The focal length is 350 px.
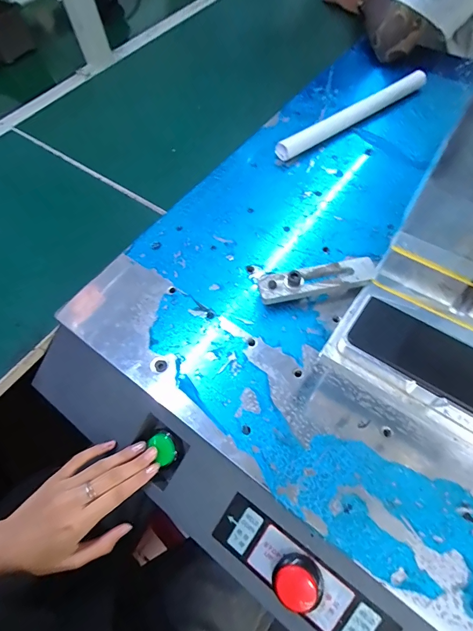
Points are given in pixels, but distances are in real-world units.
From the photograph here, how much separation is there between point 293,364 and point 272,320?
0.058 m

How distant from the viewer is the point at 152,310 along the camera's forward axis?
16.35 inches

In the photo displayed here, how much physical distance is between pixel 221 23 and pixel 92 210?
547mm

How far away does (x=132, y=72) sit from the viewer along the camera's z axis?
77.1 cm

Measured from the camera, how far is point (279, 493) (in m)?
0.314

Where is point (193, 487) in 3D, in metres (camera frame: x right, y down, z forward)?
(-0.045, 0.178, 0.362)

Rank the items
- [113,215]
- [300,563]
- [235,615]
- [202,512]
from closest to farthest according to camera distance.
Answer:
[300,563] → [202,512] → [235,615] → [113,215]

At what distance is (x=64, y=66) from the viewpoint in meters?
0.782

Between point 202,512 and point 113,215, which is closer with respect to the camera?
point 202,512

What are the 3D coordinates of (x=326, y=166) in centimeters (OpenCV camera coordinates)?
(13.3, -22.0, 51.4)

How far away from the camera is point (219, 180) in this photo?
20.24 inches

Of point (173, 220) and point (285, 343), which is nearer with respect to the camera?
point (285, 343)

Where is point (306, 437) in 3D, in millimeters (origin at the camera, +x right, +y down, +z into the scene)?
(67, 118, 336)

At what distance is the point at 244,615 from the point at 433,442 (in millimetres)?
340

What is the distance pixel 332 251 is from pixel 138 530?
520 mm

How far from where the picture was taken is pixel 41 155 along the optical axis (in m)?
0.692

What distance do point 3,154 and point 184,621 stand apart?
80.1cm

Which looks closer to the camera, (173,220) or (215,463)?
(215,463)

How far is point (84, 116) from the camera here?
74.7 centimetres

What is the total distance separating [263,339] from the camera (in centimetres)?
38.7

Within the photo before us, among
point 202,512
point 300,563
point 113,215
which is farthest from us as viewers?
point 113,215

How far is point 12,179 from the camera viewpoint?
0.700m

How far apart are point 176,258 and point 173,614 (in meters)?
0.443
